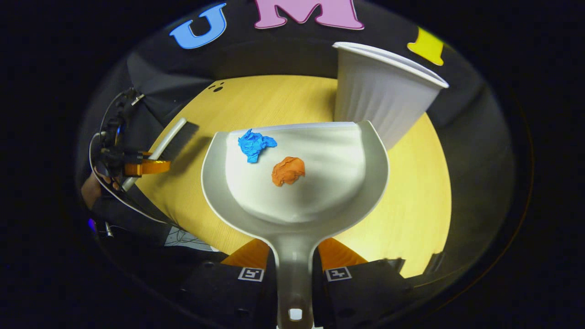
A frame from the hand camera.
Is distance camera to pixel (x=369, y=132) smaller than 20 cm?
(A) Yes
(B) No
(A) Yes
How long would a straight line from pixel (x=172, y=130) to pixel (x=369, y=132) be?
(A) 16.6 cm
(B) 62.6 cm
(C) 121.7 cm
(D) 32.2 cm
(D) 32.2 cm
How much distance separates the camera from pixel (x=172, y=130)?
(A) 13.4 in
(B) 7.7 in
(B) 7.7 in
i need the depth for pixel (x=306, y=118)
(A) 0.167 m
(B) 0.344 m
(B) 0.344 m
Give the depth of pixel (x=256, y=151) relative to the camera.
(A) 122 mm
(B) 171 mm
(B) 171 mm
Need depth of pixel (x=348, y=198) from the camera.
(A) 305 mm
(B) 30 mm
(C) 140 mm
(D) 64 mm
(C) 140 mm
